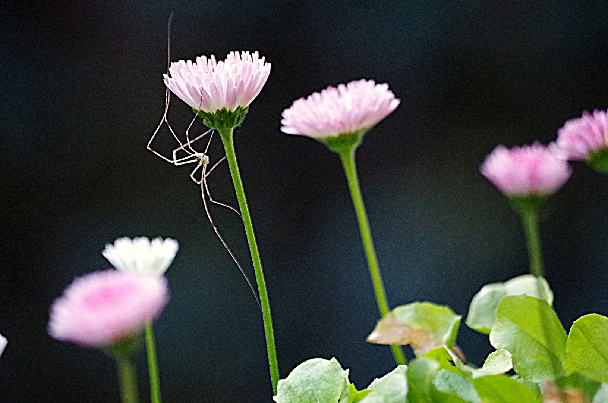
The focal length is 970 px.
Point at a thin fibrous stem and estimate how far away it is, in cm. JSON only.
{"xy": [253, 250], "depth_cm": 28.6}
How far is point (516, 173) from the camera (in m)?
0.319
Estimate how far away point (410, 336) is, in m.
0.318
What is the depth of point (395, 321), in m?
0.320
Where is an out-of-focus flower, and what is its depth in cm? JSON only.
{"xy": [106, 307], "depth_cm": 22.8}
